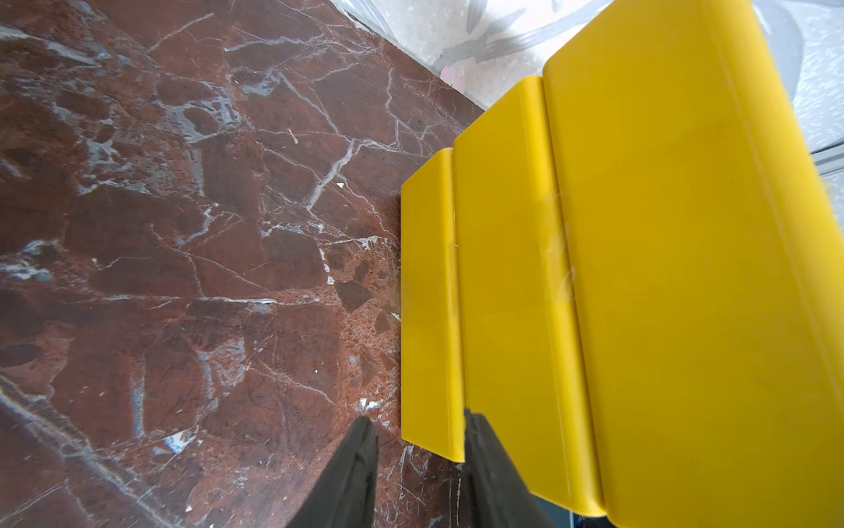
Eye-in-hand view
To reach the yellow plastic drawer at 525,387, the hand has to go right.
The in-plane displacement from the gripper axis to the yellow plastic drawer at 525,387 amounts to 4.9 centimetres to the right and 2.2 centimetres down.
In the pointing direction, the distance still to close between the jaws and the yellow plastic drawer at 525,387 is 3.6 centimetres.
